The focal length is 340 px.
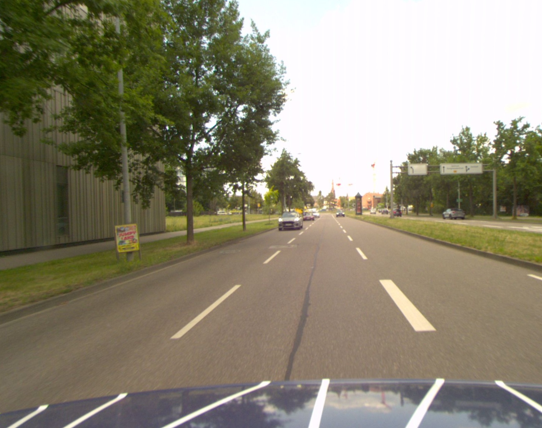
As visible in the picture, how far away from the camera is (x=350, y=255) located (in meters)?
10.9

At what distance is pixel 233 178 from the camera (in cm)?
2113

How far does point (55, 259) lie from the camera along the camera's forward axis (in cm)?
1538

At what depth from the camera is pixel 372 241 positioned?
47.5ft

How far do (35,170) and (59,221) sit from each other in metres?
2.89

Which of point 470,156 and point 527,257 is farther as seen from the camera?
point 470,156

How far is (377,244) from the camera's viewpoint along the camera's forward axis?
13256 millimetres

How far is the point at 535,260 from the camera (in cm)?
668

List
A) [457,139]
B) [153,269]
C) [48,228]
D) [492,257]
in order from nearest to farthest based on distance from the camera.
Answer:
[492,257] < [153,269] < [48,228] < [457,139]

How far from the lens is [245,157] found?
18275mm

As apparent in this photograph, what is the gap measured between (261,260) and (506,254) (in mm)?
7470

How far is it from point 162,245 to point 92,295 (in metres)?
11.9

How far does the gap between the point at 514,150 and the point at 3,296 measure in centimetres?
3723

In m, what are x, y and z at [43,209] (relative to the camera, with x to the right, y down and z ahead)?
(-10.21, -0.19, 17.66)

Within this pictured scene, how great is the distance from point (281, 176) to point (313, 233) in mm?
24811

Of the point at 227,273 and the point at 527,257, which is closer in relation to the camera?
the point at 527,257

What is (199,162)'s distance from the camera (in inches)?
749

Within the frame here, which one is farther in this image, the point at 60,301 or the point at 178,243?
the point at 178,243

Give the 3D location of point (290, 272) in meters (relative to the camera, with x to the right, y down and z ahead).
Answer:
(0.62, 1.58, 9.23)

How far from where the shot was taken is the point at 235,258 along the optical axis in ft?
42.5

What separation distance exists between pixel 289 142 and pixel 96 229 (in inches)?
474

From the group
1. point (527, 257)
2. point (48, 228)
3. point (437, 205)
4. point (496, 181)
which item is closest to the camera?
point (527, 257)

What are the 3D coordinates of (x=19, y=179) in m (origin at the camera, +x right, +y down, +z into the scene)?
(-10.44, -1.49, 16.46)
